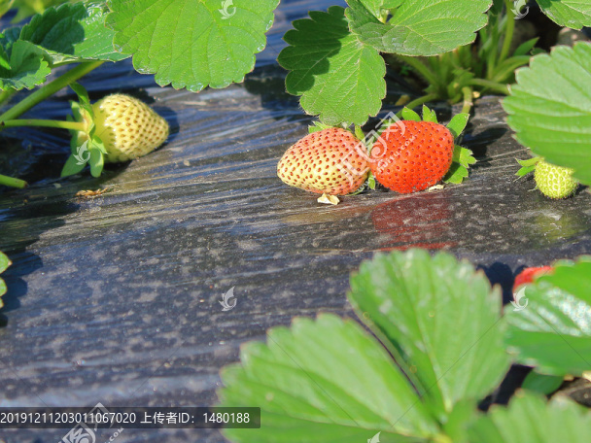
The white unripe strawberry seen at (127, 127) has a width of 1.1 inches.
